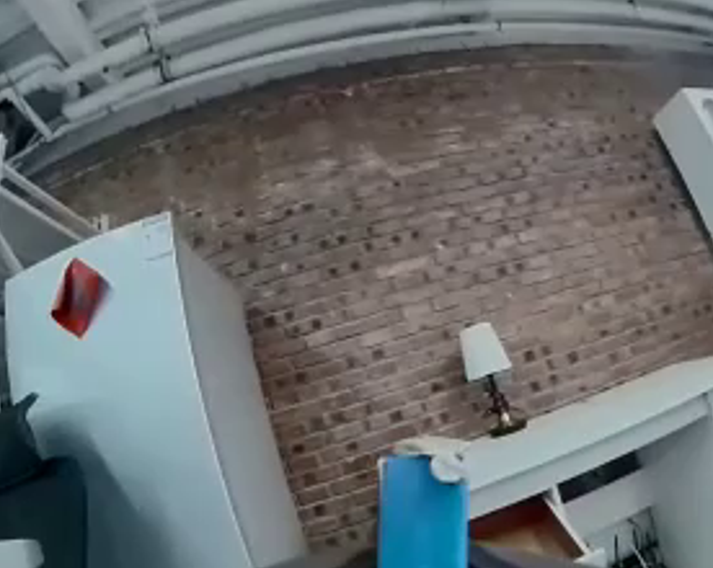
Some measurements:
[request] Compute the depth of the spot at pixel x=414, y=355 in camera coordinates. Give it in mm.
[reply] Approx. 1365mm.
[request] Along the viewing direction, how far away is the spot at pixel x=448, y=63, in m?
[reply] Approx. 1.808m.
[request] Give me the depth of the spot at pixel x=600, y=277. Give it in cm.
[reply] Approx. 141.8cm.
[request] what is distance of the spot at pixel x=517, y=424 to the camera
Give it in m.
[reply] Approx. 1.119m.
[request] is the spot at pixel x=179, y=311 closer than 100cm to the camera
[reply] Yes.
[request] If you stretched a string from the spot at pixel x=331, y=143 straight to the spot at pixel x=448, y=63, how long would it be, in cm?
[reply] Approx. 73.7cm.
